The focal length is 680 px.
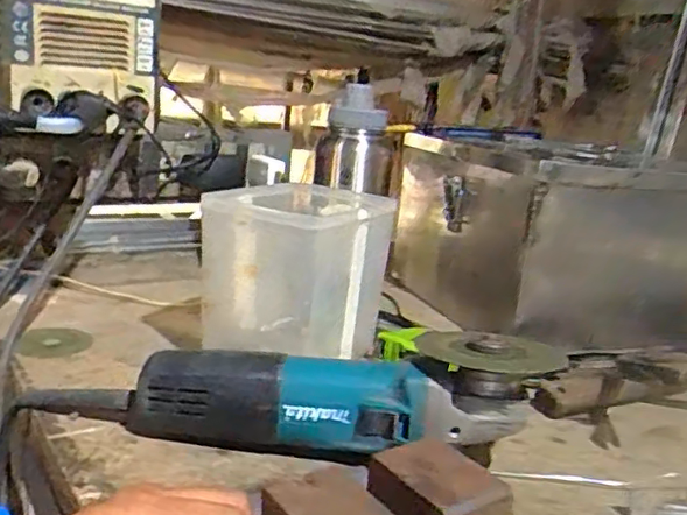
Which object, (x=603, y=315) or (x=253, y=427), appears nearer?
(x=253, y=427)

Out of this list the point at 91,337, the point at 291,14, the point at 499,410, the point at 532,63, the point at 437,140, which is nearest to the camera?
the point at 499,410

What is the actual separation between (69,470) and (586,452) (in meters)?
0.373

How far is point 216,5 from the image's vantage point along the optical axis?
1.248 metres

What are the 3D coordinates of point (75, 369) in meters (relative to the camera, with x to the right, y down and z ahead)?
(-0.230, 0.096, 0.582)

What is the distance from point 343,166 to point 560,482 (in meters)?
0.435

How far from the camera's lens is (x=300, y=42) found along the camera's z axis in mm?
1407

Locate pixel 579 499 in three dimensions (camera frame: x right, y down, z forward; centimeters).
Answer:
(15.9, 16.3, 45.7)

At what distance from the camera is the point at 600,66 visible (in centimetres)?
200.0

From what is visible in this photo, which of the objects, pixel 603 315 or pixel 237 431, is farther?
pixel 603 315

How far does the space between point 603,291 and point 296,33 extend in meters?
0.863

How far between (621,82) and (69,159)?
1629mm

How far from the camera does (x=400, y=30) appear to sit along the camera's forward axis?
146.8 cm

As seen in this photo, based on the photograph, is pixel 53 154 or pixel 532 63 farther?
pixel 532 63

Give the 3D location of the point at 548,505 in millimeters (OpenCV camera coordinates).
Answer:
(135, 163, 448)

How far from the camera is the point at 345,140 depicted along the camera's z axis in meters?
0.755

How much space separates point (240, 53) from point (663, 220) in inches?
35.51

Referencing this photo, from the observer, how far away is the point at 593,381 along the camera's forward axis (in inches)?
23.40

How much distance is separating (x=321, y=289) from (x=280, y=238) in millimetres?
62

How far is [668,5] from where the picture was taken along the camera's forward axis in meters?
1.896

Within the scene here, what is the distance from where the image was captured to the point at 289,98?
1451mm

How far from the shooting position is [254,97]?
1.419 m

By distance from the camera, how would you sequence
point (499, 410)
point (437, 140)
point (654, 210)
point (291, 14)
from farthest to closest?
point (291, 14) > point (437, 140) > point (654, 210) > point (499, 410)
